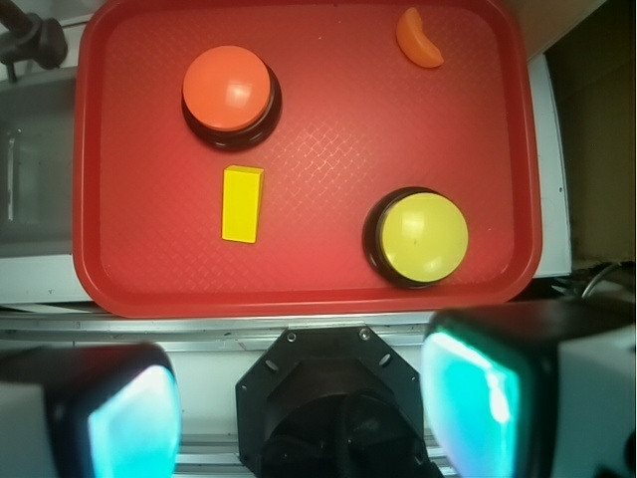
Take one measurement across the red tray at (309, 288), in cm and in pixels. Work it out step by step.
Actual size ≈ 40.3 cm
Opposite edges: (75, 158), (536, 158)
Size in the image = 536 − 75 = 461 px
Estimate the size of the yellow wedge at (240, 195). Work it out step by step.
Actual size ≈ 6.1 cm
Opposite edges: (237, 241), (243, 168)
Size in the image = √((243 − 237)² + (241 − 168)²) = 73 px
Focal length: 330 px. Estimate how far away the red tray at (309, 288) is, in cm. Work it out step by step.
Distance from the camera = focal length × actual size / size in the image = 330 × 40.3 / 461 = 28.8 cm
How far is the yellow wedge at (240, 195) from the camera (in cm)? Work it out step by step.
Distance from the camera = focal length × actual size / size in the image = 330 × 6.1 / 73 = 27.6 cm
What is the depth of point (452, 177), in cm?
28.9
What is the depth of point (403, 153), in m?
0.29
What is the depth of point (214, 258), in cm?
28.1
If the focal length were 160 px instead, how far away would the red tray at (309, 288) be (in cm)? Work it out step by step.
Distance from the camera = focal length × actual size / size in the image = 160 × 40.3 / 461 = 14.0 cm
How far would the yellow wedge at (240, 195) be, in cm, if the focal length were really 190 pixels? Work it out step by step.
Distance from the camera = focal length × actual size / size in the image = 190 × 6.1 / 73 = 15.9 cm
